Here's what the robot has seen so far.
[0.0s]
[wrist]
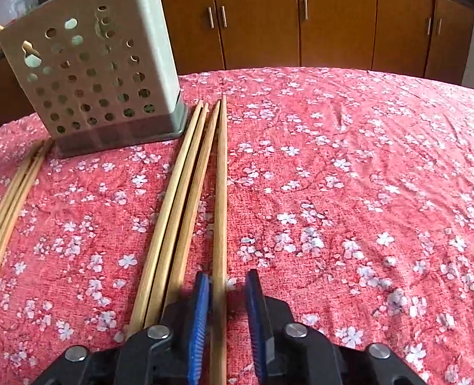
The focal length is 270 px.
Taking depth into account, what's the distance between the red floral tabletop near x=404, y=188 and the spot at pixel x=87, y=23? 0.244 m
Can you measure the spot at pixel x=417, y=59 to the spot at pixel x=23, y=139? 1.760 m
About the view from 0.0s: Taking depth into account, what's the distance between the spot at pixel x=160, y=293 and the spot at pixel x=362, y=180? 0.143 m
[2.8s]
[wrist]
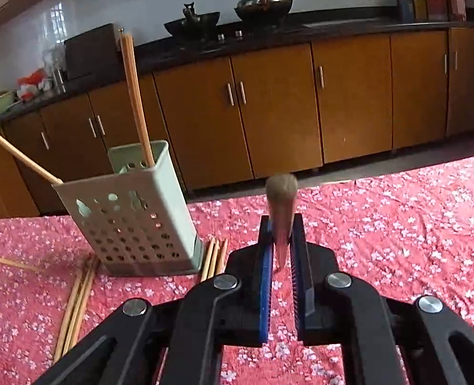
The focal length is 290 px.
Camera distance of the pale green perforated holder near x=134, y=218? 0.290 m
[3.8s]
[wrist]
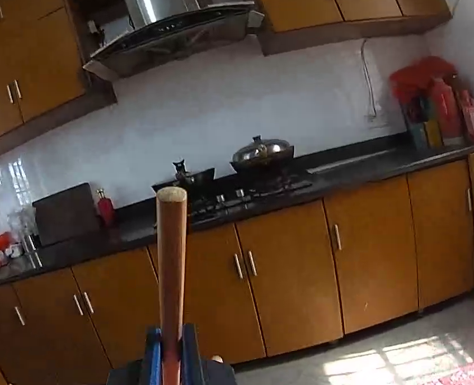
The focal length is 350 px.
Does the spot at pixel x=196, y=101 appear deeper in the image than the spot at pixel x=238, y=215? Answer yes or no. yes
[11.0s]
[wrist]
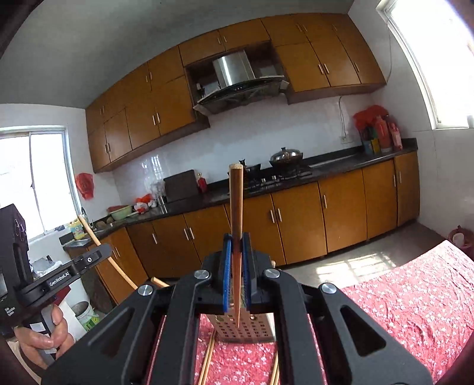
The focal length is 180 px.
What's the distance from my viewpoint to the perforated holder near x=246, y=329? 0.304 m
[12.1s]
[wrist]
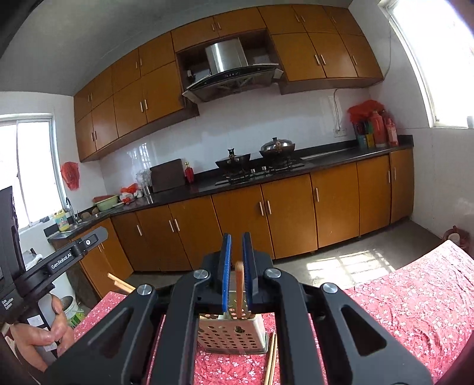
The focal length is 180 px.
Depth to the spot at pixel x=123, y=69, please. 1.375 m
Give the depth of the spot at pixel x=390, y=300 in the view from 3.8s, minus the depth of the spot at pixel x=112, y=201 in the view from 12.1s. -0.416 m
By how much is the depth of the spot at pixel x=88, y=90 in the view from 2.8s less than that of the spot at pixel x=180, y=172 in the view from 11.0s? 0.767 m
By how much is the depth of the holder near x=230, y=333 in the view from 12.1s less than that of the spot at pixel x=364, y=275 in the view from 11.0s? 0.784 m
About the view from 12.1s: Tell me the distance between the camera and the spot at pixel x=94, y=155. 1.739 m
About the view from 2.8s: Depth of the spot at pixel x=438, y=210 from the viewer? 0.317 m
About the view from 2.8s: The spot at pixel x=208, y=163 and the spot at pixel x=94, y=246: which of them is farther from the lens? the spot at pixel x=208, y=163
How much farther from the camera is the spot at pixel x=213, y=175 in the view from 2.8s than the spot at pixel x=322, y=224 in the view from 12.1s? 0.229 m
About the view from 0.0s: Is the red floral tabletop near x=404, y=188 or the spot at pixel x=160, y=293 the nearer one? the spot at pixel x=160, y=293
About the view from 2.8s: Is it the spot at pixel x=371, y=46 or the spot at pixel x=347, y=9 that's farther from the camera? the spot at pixel x=347, y=9
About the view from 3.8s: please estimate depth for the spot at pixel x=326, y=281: 1.456 m
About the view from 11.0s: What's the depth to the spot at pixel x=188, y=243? 1.588 m
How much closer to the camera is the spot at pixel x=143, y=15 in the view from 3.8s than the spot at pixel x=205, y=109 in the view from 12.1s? 0.234 m
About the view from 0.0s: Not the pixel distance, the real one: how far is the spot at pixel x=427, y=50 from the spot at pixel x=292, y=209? 1.676 m
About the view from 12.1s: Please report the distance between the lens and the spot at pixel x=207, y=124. 1.818 m
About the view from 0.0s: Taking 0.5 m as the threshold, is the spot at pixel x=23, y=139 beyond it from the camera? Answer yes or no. no
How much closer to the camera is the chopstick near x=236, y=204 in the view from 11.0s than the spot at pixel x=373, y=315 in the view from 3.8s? 1.388 m
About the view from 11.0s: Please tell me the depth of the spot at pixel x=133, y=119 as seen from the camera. 1.664 m
